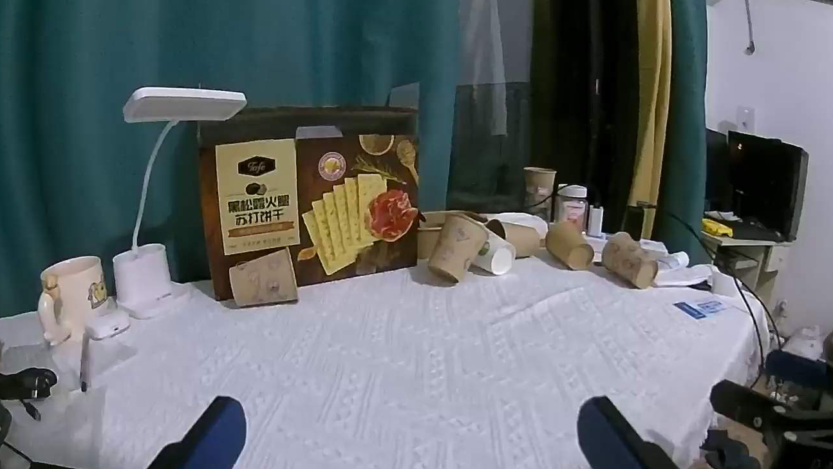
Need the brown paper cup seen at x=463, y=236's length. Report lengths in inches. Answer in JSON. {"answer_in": 3.7}
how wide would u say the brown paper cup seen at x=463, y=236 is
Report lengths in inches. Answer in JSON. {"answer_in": 2.3}
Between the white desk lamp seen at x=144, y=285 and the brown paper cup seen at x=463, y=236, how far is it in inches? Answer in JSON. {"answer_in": 18.4}
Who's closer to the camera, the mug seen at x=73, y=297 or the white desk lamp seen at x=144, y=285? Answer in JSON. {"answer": "mug"}
